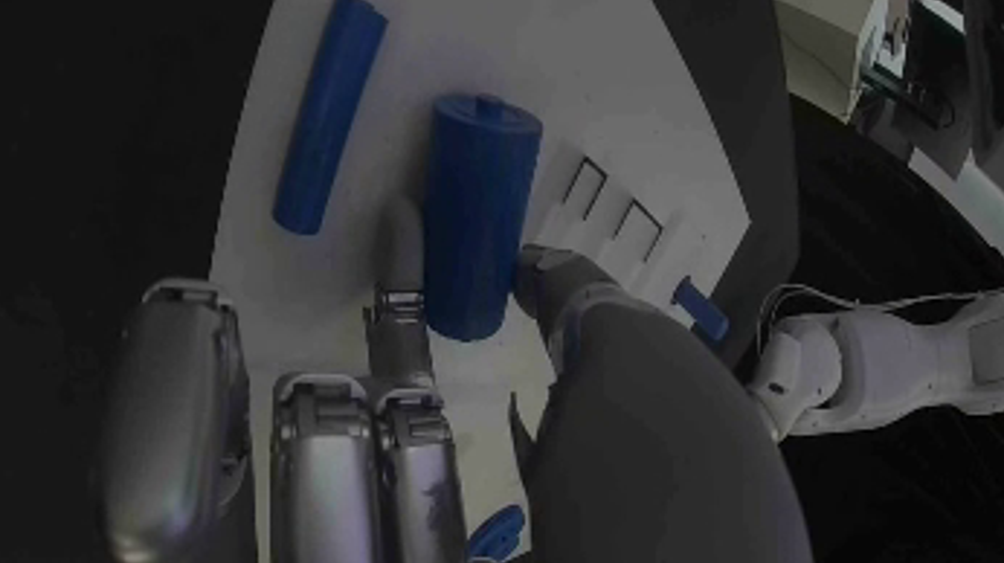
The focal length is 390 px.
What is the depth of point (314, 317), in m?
0.129
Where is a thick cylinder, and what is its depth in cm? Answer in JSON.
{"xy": [474, 210], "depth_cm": 10.7}
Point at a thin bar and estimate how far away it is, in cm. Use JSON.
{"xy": [326, 111], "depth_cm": 8.4}
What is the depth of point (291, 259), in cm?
11.4
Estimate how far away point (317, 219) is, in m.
0.098
